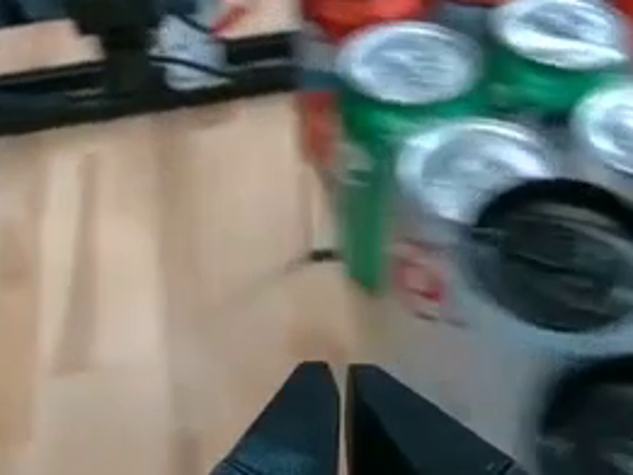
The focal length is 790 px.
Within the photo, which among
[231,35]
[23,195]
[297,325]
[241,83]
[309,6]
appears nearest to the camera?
[309,6]

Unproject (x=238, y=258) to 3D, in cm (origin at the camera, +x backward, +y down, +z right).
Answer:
(-61.4, 1.7, -6.2)

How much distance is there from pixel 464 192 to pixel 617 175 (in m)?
0.054

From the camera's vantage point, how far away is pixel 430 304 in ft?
0.951

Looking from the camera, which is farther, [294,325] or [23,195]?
[23,195]

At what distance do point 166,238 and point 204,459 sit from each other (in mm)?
201

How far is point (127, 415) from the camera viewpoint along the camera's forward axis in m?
0.523

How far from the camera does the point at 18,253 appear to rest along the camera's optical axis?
2.064 ft

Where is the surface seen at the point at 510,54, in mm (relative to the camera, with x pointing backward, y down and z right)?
(-327, -74, 78)

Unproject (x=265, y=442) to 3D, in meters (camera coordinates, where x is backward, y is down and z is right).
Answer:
(-0.079, 0.021, -0.005)

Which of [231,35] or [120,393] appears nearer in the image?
[120,393]

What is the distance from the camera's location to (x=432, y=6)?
15.48 inches

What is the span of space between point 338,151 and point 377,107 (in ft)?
0.105

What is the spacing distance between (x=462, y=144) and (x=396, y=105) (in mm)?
34

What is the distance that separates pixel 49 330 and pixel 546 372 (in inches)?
17.97

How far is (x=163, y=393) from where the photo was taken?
1.746 feet

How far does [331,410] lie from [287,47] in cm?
71.7

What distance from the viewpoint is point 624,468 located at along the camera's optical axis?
0.171 metres

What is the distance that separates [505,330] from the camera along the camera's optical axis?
0.199m

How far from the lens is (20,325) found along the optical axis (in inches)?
22.78

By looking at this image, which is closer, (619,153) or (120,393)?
(619,153)

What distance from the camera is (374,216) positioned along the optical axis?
34.6cm

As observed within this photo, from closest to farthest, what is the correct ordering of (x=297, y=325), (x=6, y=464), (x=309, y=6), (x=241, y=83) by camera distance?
(x=309, y=6) → (x=6, y=464) → (x=297, y=325) → (x=241, y=83)
